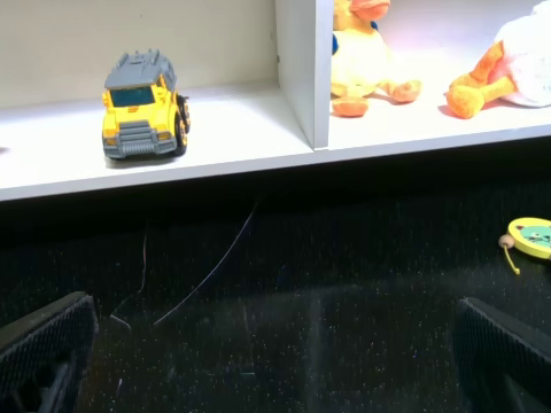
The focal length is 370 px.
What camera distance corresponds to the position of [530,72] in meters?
0.325

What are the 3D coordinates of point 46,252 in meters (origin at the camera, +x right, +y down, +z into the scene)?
(-0.225, 0.046, 0.349)

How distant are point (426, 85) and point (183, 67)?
27.4cm

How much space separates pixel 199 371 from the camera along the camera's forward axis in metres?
0.247

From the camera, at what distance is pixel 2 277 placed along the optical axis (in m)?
0.323

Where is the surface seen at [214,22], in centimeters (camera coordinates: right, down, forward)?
(-7.0, -20.8, 41.6)

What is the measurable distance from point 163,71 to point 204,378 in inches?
9.08

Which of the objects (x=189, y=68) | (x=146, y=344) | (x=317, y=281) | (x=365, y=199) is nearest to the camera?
(x=146, y=344)

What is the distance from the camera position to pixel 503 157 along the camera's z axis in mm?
462

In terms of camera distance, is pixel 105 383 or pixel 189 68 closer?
pixel 105 383

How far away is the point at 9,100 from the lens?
42.0 cm

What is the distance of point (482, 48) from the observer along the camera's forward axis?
43.2cm

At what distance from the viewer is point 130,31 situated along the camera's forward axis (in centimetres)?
40.5

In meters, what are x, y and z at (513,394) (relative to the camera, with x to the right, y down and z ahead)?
(0.048, 0.038, 0.078)

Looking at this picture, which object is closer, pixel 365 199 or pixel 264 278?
pixel 264 278

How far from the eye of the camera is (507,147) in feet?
1.577

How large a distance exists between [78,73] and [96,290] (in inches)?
10.45

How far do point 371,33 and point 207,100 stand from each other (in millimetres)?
181

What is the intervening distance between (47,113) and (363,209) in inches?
14.35

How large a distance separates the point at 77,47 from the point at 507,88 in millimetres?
438

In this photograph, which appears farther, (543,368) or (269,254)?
(269,254)

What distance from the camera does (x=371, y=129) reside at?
327 mm

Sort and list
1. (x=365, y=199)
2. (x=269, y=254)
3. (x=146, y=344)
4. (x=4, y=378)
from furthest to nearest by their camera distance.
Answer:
(x=365, y=199) > (x=269, y=254) > (x=146, y=344) > (x=4, y=378)
